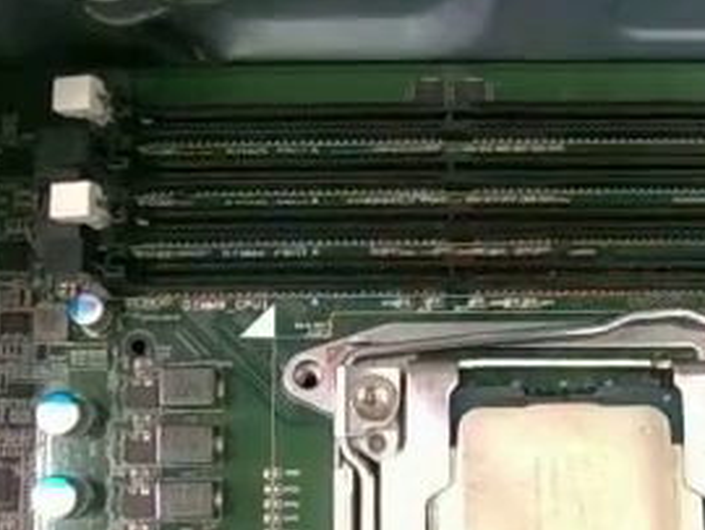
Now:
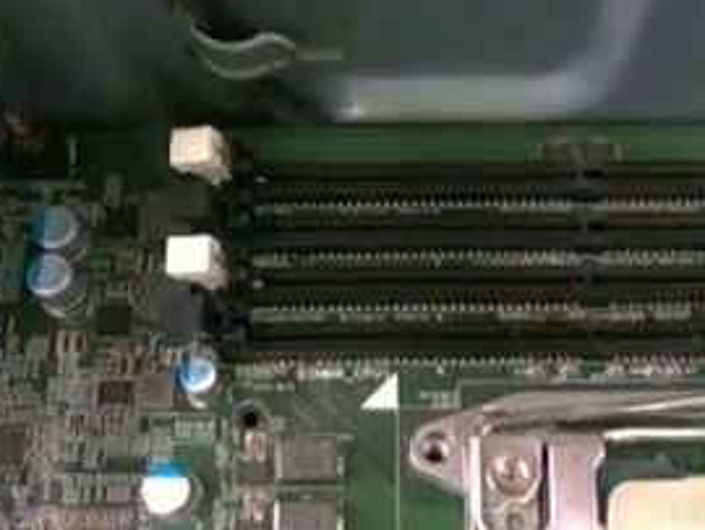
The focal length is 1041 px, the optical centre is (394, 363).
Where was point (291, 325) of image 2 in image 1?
[175, 260]
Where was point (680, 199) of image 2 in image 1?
[545, 138]
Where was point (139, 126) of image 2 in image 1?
[34, 65]
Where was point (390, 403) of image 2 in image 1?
[268, 332]
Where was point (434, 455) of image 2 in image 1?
[308, 381]
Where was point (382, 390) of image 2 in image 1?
[261, 320]
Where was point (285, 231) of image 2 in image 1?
[170, 171]
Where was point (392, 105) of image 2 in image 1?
[274, 44]
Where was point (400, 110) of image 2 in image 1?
[283, 49]
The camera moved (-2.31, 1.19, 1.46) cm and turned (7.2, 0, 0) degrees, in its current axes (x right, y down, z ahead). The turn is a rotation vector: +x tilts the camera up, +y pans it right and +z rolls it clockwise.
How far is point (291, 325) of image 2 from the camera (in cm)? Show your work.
In image 1: (175, 260)
Lens distortion: small
Corrected for the turn = (175, 260) rotated by (-7.2, 0, 0) degrees = (176, 391)
Disparity in x = 176 - 291 = -115 px
Pixels from centre = 176 - 394 = -218 px
Depth = (focal length × move right - pixels from centre × move ahead) / disparity = (1041 × (-2.31) - (-218) × 1.46) / (-115) = (-2404.71 - (-318.28)) / (-115) = -2086.43 / (-115) = 18.1 cm
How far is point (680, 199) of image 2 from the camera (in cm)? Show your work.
In image 1: (545, 138)
Lens distortion: small
Corrected for the turn = (545, 138) rotated by (-7.2, 0, 0) degrees = (542, 272)
Disparity in x = 542 - 680 = -138 px
Pixels from centre = 542 - 394 = 148 px
Depth = (focal length × move right - pixels from centre × move ahead) / disparity = (1041 × (-2.31) - 148 × 1.46) / (-138) = (-2404.71 - 216.08) / (-138) = -2620.79 / (-138) = 19.0 cm
